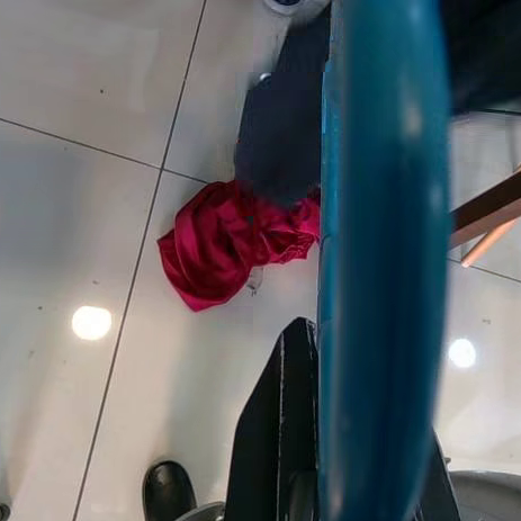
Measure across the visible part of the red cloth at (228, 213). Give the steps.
Real span ≈ 16.2 cm
Edge pixels: (212, 184), (257, 264)
Span in pixels = √((257 - 212)² + (264 - 184)²) = 92 px
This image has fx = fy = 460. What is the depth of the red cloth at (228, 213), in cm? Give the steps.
Depth = focal length × real span / span in pixels = 460 × 16.2 / 92 = 81.0 cm
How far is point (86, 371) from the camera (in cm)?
65.7
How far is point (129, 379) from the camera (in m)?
0.675
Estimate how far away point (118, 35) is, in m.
0.859
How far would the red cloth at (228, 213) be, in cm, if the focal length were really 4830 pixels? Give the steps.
Depth = focal length × real span / span in pixels = 4830 × 16.2 / 92 = 850.5 cm
